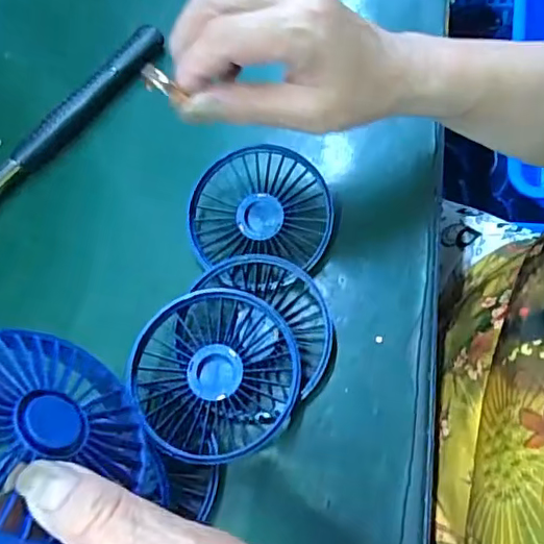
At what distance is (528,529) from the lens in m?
0.23

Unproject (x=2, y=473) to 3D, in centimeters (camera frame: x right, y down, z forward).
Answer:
(-8.7, 6.5, 21.8)

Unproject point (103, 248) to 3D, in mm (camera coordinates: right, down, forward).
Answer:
(-106, -17, 399)

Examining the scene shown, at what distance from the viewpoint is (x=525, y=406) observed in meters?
0.25

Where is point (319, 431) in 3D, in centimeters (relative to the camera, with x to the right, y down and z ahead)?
(2.8, 8.6, 34.3)

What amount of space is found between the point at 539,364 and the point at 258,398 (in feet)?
0.49

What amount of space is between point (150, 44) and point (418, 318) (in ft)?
0.86

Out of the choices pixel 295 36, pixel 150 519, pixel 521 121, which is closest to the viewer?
pixel 150 519

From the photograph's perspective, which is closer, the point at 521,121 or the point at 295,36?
the point at 295,36

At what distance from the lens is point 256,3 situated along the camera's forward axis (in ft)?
0.83

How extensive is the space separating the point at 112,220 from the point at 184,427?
5.77 inches

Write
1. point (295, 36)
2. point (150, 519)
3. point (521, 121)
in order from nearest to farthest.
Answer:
point (150, 519) → point (295, 36) → point (521, 121)

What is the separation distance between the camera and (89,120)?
0.41 meters

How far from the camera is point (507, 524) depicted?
0.24 m

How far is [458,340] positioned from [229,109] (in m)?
0.21

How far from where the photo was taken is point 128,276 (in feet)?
1.29

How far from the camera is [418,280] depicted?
1.163 ft

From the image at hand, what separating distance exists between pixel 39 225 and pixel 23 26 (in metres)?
0.17

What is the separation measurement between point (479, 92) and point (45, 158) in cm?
28.2

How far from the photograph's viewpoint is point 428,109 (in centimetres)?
30.4

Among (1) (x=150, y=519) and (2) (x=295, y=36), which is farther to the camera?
(2) (x=295, y=36)

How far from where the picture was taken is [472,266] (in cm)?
53.8
